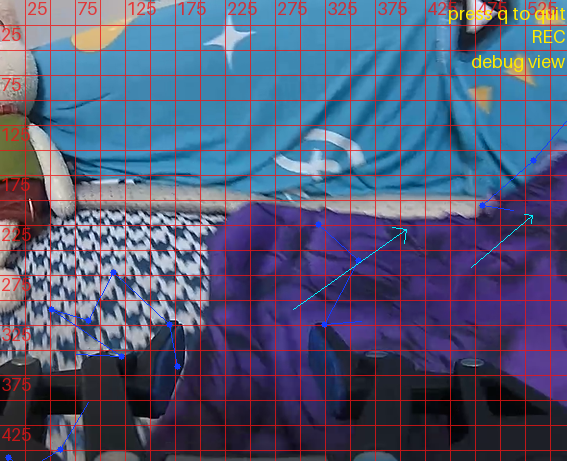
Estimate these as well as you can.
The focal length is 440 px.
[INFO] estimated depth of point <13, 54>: 0.41 meters
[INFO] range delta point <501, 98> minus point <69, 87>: -0.17 meters
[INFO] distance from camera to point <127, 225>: 0.37 meters
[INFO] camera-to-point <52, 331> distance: 0.28 meters
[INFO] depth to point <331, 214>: 0.25 meters
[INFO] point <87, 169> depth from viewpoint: 0.46 meters
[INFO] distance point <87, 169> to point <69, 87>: 0.10 meters
